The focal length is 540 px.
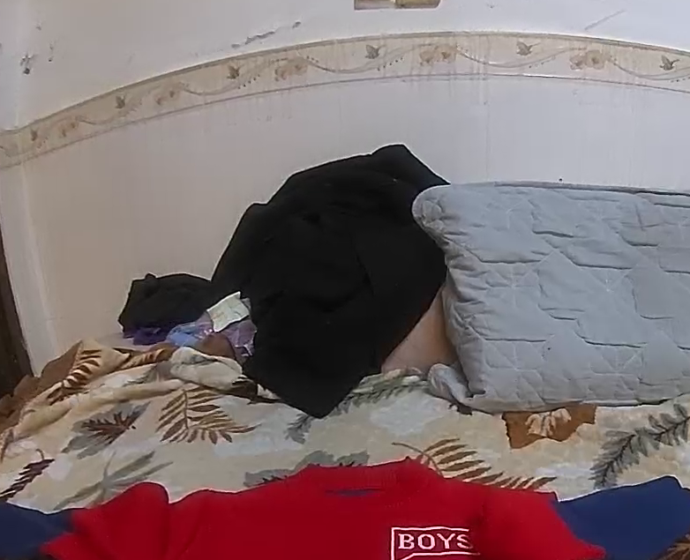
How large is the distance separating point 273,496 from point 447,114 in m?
0.817

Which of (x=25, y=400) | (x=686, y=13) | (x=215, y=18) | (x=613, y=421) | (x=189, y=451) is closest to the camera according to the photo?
(x=613, y=421)

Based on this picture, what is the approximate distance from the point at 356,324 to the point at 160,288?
582 millimetres

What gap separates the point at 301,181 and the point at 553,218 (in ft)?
1.631

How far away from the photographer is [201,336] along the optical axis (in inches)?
37.42

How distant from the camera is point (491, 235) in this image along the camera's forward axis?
75.7 cm

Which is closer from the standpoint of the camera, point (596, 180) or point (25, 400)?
point (25, 400)

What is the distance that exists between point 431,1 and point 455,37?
0.323ft

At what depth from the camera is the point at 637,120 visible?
98.3 cm

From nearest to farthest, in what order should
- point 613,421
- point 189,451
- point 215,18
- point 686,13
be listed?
point 613,421
point 189,451
point 686,13
point 215,18

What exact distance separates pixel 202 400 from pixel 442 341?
0.378 metres

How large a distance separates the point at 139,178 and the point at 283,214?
1.485 ft

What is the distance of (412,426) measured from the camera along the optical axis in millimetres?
681

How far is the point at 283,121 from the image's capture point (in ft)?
3.724

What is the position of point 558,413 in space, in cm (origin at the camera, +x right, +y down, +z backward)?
(27.4, 16.8, -64.2)

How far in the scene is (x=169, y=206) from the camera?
1232mm

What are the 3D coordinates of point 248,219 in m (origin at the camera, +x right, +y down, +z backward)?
(-0.195, -0.127, -1.078)

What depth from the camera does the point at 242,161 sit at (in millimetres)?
1173

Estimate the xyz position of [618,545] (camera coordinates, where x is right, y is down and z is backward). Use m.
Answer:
(0.238, 0.231, -0.392)

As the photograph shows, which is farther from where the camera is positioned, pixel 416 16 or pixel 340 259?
pixel 416 16

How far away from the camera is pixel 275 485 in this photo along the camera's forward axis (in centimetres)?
57.0

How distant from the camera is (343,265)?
876mm

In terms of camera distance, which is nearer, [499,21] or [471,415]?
[471,415]
